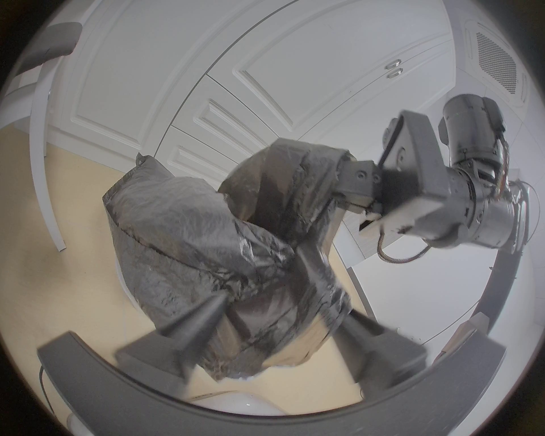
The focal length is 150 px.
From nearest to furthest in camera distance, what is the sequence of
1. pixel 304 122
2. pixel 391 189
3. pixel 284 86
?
pixel 391 189
pixel 284 86
pixel 304 122

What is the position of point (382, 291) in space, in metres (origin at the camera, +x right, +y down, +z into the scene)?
(1.456, 0.967, 1.518)

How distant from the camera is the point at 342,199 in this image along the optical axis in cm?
9.8

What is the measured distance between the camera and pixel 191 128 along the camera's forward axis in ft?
1.257

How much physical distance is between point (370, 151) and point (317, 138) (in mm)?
414

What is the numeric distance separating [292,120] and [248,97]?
180mm

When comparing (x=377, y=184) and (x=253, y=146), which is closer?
(x=377, y=184)

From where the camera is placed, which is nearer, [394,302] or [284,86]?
[284,86]

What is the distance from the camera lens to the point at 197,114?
1.170ft

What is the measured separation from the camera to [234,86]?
0.324 metres

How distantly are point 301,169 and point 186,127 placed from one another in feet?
1.554

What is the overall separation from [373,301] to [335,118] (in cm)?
213.8

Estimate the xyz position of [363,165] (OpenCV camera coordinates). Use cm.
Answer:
(6.4, -3.7, 8.9)

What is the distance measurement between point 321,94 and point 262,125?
242mm

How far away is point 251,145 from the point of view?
1.664 feet

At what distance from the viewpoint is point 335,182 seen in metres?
0.088

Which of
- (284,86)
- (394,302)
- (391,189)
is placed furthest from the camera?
(394,302)

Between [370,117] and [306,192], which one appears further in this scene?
[370,117]

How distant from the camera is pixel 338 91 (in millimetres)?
403

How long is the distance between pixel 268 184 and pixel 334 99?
0.576 m

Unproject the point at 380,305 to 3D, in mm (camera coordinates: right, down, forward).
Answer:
(1430, 1146, 1474)

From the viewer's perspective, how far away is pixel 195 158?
1.554 feet

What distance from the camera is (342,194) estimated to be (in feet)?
0.303
